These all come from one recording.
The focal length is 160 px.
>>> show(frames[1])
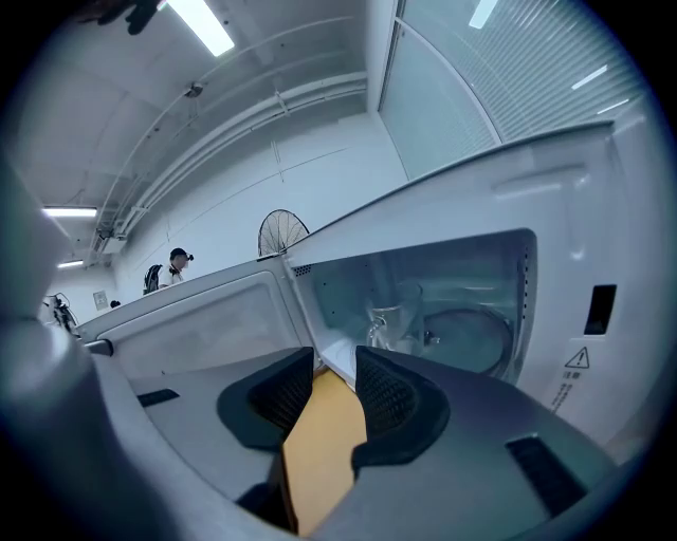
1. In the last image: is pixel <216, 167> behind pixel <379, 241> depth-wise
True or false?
True.
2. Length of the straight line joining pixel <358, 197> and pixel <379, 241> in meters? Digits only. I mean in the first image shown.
1.82
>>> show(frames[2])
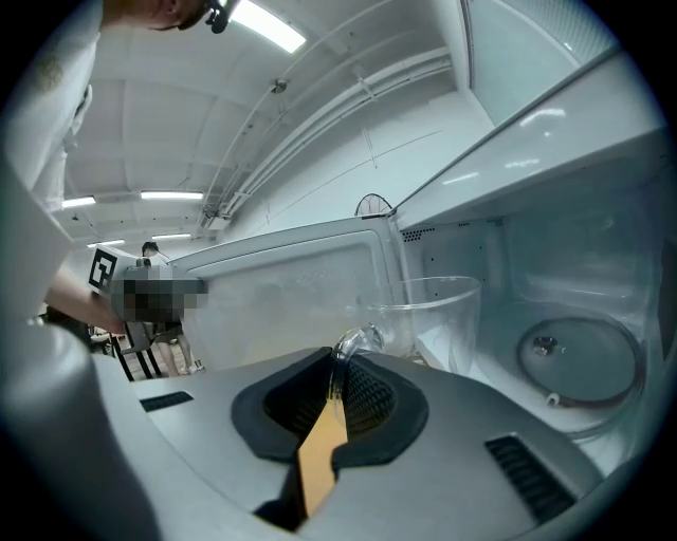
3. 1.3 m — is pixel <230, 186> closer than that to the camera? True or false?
False.
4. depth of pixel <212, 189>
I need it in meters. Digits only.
3.03
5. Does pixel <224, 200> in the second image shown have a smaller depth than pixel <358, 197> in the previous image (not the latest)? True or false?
False.
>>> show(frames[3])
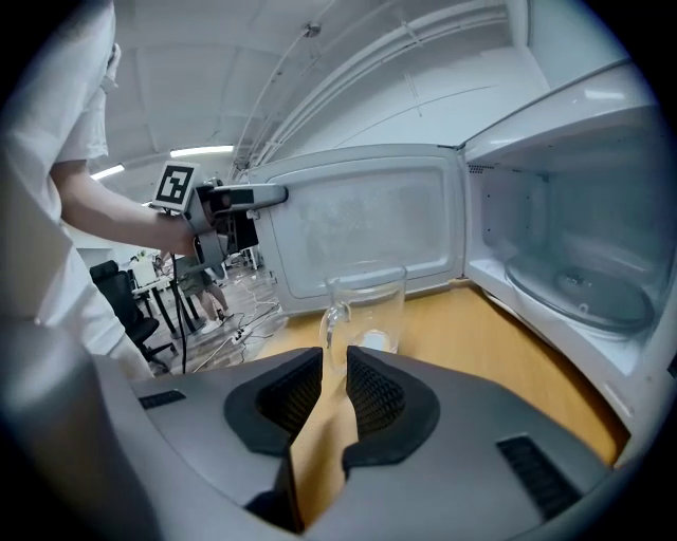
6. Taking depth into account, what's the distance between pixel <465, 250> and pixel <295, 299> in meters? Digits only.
0.33
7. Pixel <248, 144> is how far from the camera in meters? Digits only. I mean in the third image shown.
3.00
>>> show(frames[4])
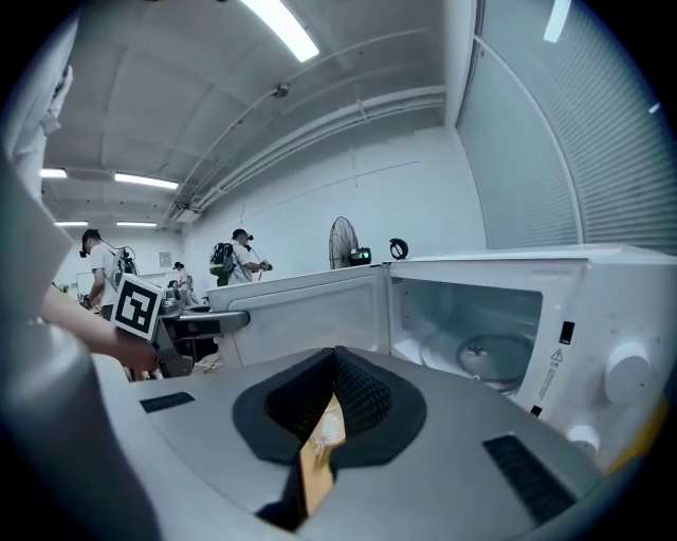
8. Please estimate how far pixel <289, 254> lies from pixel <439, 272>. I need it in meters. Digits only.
2.50
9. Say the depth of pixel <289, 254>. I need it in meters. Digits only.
2.54
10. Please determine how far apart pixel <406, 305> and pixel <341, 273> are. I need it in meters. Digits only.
0.21
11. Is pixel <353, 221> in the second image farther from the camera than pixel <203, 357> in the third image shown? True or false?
False.
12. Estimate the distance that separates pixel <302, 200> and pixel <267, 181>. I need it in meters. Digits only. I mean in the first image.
0.59
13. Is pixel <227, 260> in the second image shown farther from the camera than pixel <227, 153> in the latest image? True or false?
False.
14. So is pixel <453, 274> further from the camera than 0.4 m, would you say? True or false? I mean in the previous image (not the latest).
False.
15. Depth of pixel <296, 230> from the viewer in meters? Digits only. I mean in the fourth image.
2.46
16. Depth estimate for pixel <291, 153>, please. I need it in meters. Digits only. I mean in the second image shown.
2.12
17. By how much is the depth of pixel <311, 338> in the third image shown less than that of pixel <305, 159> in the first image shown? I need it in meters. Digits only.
1.55
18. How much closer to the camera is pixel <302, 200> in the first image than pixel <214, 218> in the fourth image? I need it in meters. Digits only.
1.57
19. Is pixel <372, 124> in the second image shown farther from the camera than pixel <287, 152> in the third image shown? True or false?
False.
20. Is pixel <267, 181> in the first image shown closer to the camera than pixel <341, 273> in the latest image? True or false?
False.
